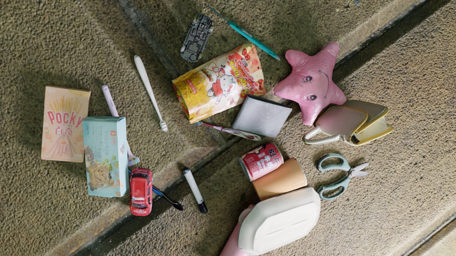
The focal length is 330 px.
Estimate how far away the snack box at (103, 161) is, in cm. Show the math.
Endpoints: (104, 116), (108, 197)
True span ≈ 17.6 cm
Apparent span = √((108 - 104)² + (197 - 116)²) = 81 px
Depth = focal length × true span / apparent span = 330 × 17.6 / 81 = 71.7 cm
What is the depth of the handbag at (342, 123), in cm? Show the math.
Endpoints: (311, 129), (392, 131)
True span ≈ 19.1 cm
Apparent span = √((392 - 311)² + (131 - 129)²) = 81 px
Depth = focal length × true span / apparent span = 330 × 19.1 / 81 = 77.8 cm
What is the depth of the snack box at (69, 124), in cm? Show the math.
Endpoints: (68, 87), (60, 160)
True span ≈ 15.5 cm
Apparent span = √((68 - 60)² + (160 - 87)²) = 73 px
Depth = focal length × true span / apparent span = 330 × 15.5 / 73 = 70.1 cm
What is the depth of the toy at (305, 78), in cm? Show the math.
Endpoints: (305, 53), (305, 125)
True span ≈ 17.1 cm
Apparent span = 125 - 53 = 72 px
Depth = focal length × true span / apparent span = 330 × 17.1 / 72 = 78.4 cm
